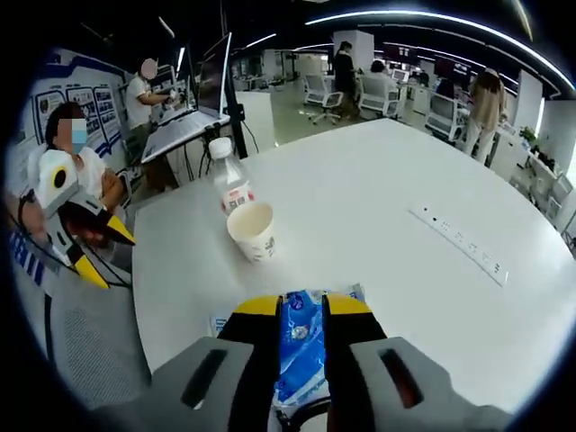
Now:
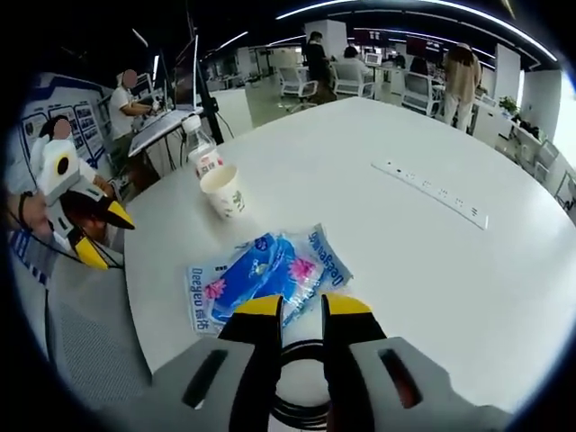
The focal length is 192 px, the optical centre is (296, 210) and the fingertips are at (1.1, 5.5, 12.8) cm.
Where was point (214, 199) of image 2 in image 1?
[244, 246]
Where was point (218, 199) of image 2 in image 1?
[248, 246]
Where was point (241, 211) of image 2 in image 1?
[272, 255]
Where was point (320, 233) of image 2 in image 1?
[360, 297]
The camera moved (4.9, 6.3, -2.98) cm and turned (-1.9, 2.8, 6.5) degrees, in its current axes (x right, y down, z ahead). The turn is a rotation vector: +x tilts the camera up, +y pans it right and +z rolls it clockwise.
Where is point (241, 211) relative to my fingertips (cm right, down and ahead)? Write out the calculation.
In image 1: (272, 255)
Lens distortion: small
With the camera's turn undone = (272, 255) rotated by (1.9, -2.8, -6.5) degrees = (268, 252)
Shift in y = 252 - 211 = 41 px
Pixels from centre = 252 - 210 = 42 px
Depth = (focal length × move down - pixels from centre × move ahead) / shift = (192 × 6.3 - 42 × (-2.98)) / 41 = (1209.6 - (-125.16)) / 41 = 1334.76 / 41 = 32.6 cm
Right of the camera ≈ -9.6 cm
Down from the camera ≈ 0.0 cm
From the fingertips = (right, down, depth) - fingertips = (-9.6, 0.0, 32.6) - (1.1, 5.5, 12.8) = (-10.7, -5.5, 19.8) cm
Between the fingers? no
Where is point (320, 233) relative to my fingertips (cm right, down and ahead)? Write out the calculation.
In image 1: (360, 297)
Lens distortion: too large to triangulate
Depth by eye ≈ 25.3 cm
Right of the camera = (x - centre x) × depth / focal length = (320 - 296) × 25.3 / 192 = 3.2 cm
Down from the camera = (y - centre y) × depth / focal length = (233 - 210) × 25.3 / 192 = 3.0 cm
From the fingertips = (right, down, depth) - fingertips = (3.2, 3.0, 25.3) - (1.1, 5.5, 12.8) = (2.1, -2.5, 12.5) cm
Between the fingers? no
